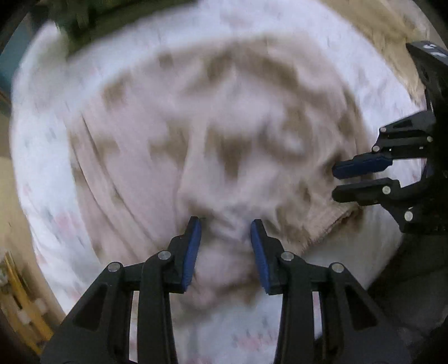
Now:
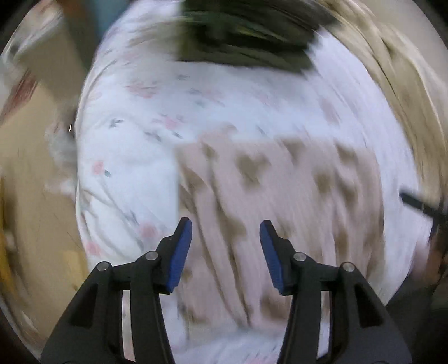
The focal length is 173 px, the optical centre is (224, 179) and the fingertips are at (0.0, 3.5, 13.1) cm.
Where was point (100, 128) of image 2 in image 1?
[22, 157]
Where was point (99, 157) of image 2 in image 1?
[25, 180]
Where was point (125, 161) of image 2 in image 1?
[38, 171]
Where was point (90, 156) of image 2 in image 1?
[21, 183]
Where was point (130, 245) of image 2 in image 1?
[55, 242]
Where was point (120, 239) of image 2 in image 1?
[49, 240]
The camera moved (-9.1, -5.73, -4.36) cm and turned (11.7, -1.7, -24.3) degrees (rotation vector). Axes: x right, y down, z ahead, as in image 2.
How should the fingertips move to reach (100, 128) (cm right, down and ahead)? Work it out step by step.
Same point in image 1: (22, 157)
Lens distortion: too large to triangulate
Depth ≈ 17.7 cm
Right of the camera ≈ -16.4 cm
Down from the camera ≈ -6.8 cm
From the fingertips = (right, down, depth) − fingertips = (-16.4, -6.8, 17.7) − (0.0, 3.5, 13.1) = (-16.4, -10.3, 4.6) cm
Between the fingers? no
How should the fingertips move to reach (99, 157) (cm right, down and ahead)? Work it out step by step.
Same point in image 1: (25, 180)
Lens distortion: too large to triangulate
Depth ≈ 16.0 cm
Right of the camera ≈ -14.5 cm
Down from the camera ≈ -2.6 cm
From the fingertips = (right, down, depth) − fingertips = (-14.5, -2.6, 16.0) − (0.0, 3.5, 13.1) = (-14.5, -6.1, 2.9) cm
Between the fingers? no
